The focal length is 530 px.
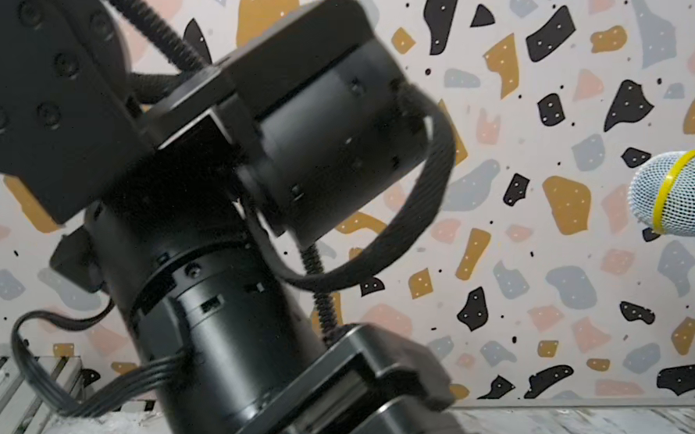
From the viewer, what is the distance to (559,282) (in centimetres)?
56.1

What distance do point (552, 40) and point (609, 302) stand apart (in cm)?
25.2

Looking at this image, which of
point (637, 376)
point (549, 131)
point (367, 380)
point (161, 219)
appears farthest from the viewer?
point (637, 376)

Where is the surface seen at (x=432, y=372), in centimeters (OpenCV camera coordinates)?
(2.1, 3.8, 13.5)

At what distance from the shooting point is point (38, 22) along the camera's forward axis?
0.113 metres

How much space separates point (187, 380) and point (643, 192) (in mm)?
342

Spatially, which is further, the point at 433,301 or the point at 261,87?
the point at 433,301

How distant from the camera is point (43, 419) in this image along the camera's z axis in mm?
395

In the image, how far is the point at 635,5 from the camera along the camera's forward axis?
514 millimetres

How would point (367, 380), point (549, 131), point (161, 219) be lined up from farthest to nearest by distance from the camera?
point (549, 131) → point (161, 219) → point (367, 380)

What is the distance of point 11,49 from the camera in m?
0.112

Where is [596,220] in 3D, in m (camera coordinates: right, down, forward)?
(0.237, 0.008, 0.553)

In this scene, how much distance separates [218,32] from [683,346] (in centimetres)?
56.1

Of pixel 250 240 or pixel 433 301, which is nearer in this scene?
pixel 250 240

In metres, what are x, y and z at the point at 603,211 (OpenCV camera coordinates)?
(0.242, 0.000, 0.553)

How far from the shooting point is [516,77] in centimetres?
51.0

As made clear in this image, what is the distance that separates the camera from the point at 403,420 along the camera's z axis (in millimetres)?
104

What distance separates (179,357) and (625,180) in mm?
521

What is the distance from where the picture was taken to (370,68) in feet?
0.513

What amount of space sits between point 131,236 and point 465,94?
1.338ft

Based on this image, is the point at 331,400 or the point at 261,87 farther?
the point at 261,87

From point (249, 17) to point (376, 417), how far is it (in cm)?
41.3

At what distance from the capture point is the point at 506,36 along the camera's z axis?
1.643 feet
